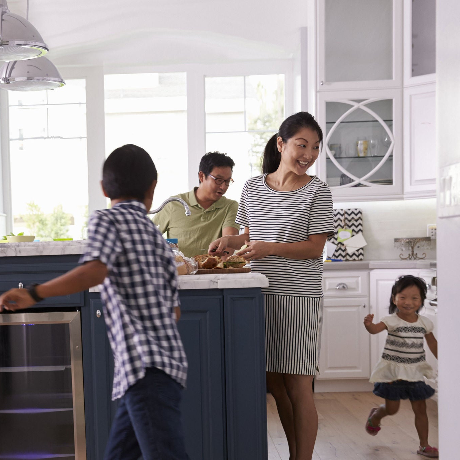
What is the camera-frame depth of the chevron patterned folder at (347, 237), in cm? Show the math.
Edge pixels: (347, 208), (347, 260)
Actual size across the view ≈ 39.3 cm
Size in the image = 260 − 208 = 52 px
Focal length ≈ 600 px
Distance = focal length × actual size / size in the image = 600 × 39.3 / 52 = 453.5 cm
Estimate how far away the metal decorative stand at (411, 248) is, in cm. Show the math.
Edge pixels: (395, 246), (431, 245)
Actual size across the view ≈ 27.2 cm
Size in the image = √((431 − 395)² + (246 − 245)²) = 36 px
Distance = focal length × actual size / size in the image = 600 × 27.2 / 36 = 453.3 cm
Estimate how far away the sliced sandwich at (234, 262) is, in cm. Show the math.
Edge pixels: (224, 262), (246, 262)
Actual size across the view ≈ 8.6 cm
Size in the image = 246 − 224 = 22 px
Distance = focal length × actual size / size in the image = 600 × 8.6 / 22 = 234.5 cm
